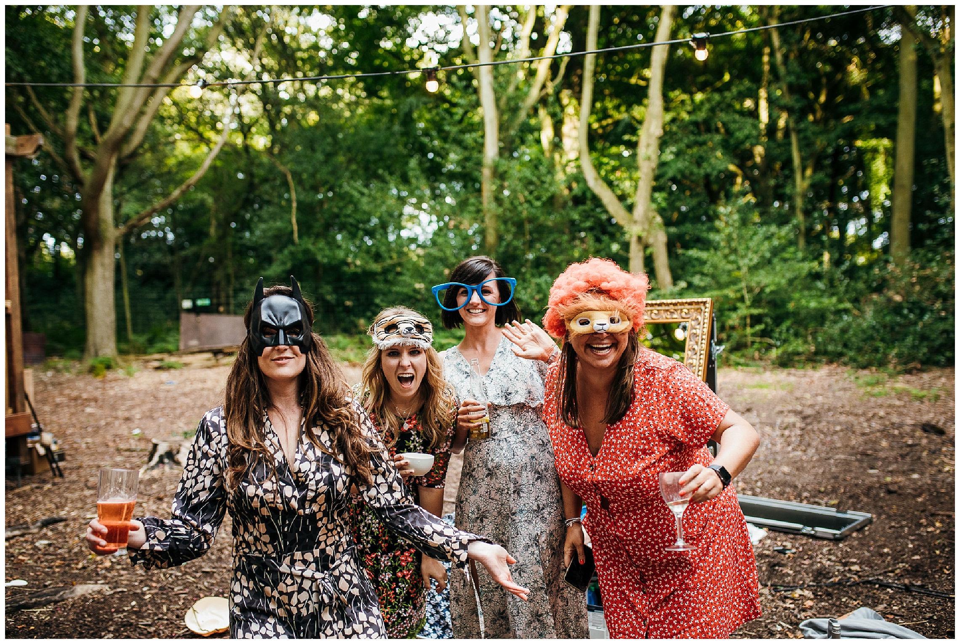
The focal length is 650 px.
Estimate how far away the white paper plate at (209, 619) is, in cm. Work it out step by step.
Edge pixels: (184, 616), (229, 616)
Actual size ≈ 26.5 cm
Size in pixels = 229 - 184 = 45 px
Depth = focal length · actual size / size in pixels = 650 · 26.5 / 45 = 382.8 cm
